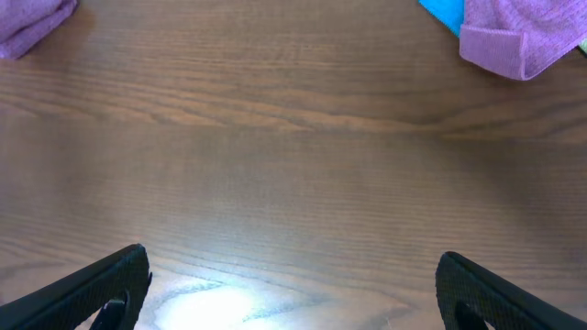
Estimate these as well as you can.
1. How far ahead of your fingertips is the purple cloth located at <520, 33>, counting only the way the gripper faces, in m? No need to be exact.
Ignoring sideways offset, the purple cloth located at <520, 33> is ahead of the fingertips along the gripper's pointing direction by 0.26 m.
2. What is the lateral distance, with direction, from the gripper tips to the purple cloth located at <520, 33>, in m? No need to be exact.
Compared with the fingertips, the purple cloth located at <520, 33> sits off to the side by 0.23 m to the right.
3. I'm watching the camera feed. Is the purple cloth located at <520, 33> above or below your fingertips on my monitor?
The purple cloth located at <520, 33> appears above the fingertips in the picture.
